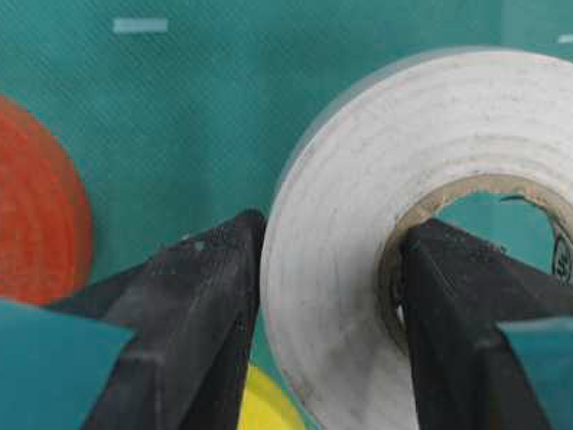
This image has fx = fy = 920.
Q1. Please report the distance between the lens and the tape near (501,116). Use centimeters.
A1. I'd estimate 14.3 cm.

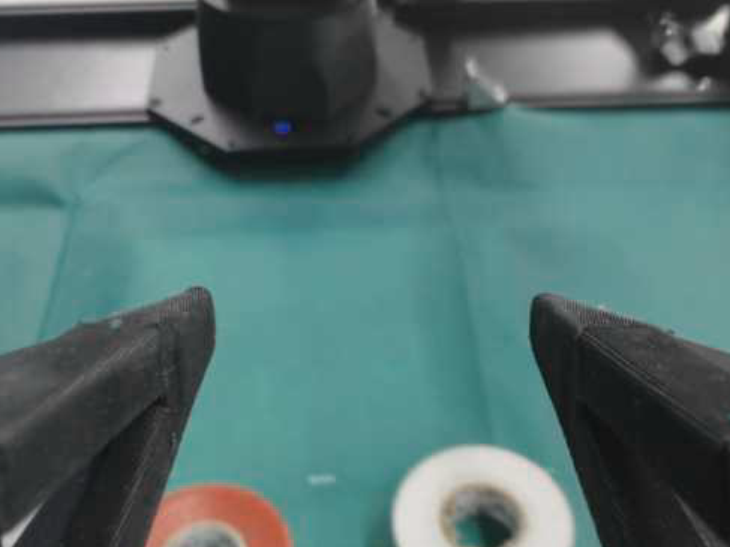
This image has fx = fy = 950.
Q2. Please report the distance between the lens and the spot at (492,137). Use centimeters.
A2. I'd estimate 66.7 cm.

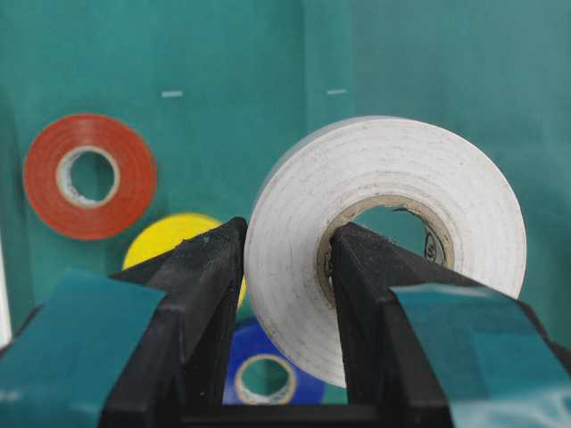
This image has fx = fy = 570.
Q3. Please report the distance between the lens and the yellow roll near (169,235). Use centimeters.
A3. I'd estimate 34.7 cm.

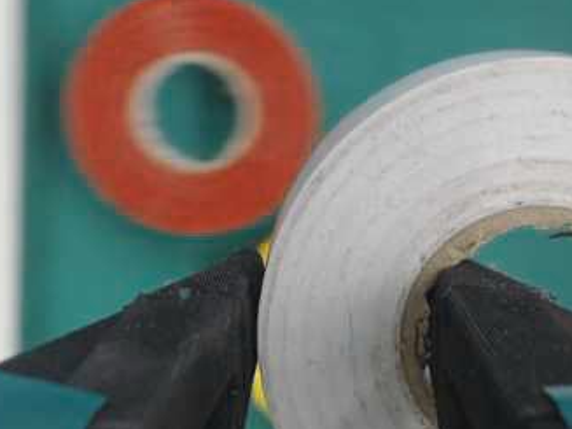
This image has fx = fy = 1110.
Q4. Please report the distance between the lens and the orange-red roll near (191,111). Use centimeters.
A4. I'd estimate 36.3 cm.

